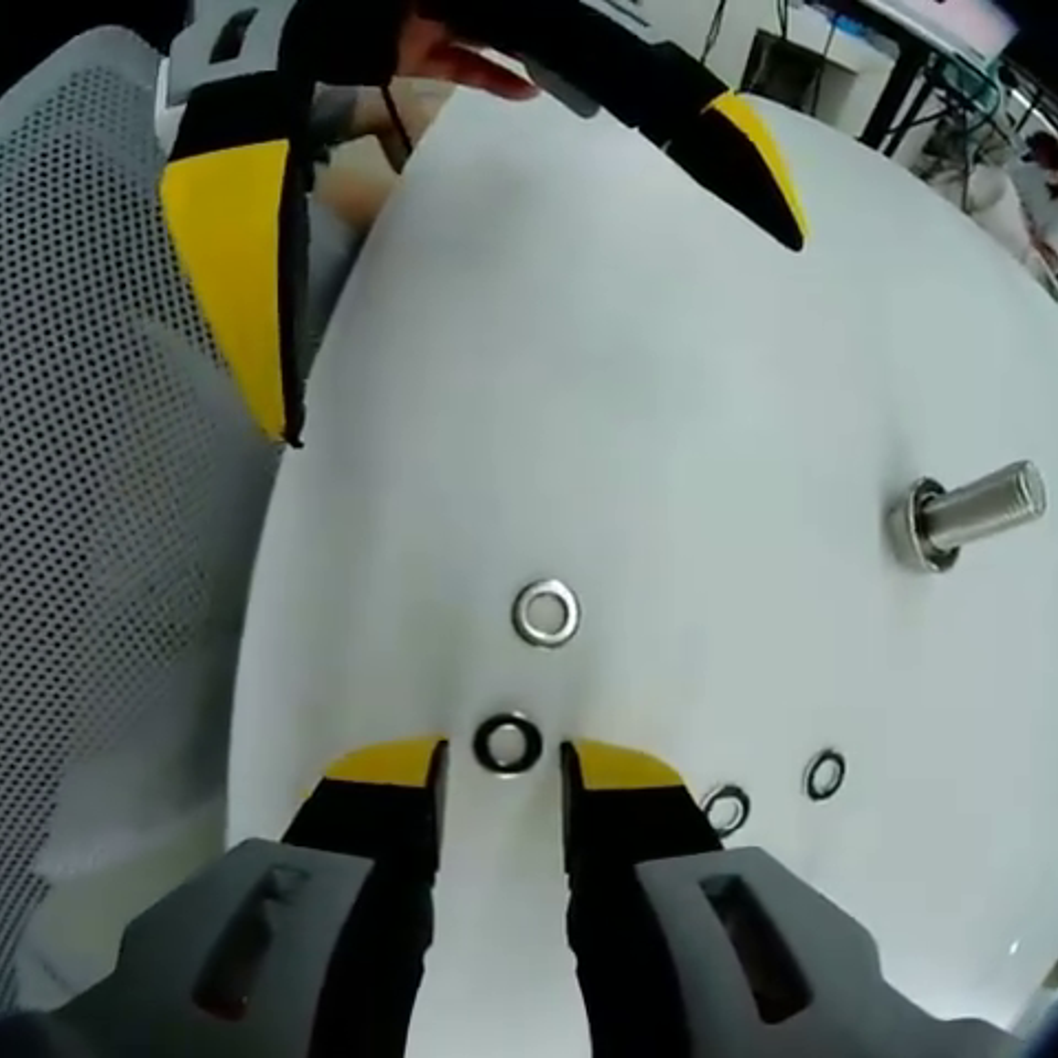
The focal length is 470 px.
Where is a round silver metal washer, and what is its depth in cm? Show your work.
Pixel: (552, 589)
Opposite edges: (512, 612), (578, 612)
Span in the image = 578 − 512 = 66 px
Physical span ≈ 1.9 cm
Depth = focal length × physical span / span in the image = 470 × 1.9 / 66 = 13.5 cm
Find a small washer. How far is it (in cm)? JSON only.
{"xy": [514, 726], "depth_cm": 12.5}
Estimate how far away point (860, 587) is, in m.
0.125
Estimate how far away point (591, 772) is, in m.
0.084
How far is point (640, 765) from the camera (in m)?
0.085
